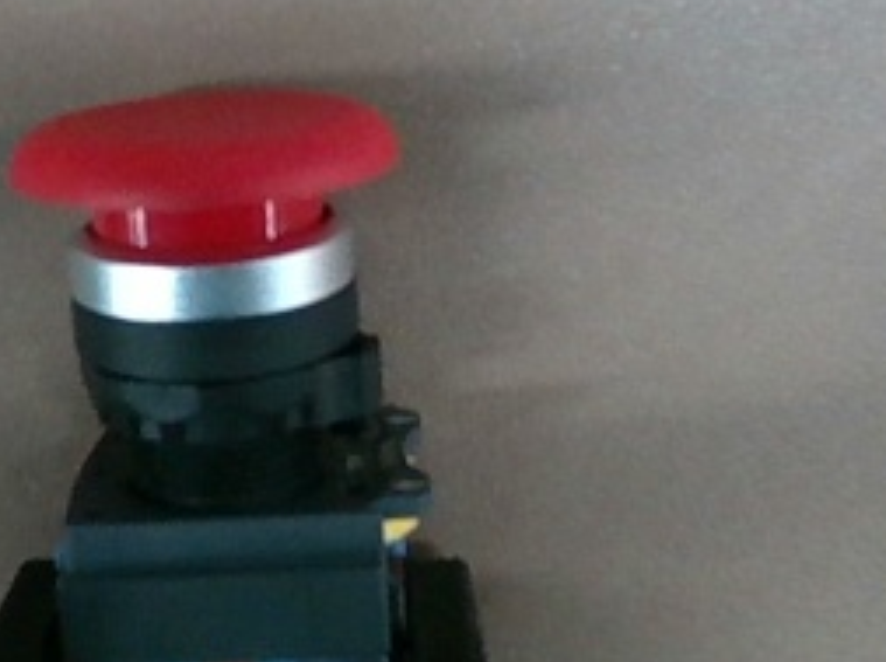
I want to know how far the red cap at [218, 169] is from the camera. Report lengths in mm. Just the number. 133
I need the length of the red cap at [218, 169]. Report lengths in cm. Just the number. 3.8
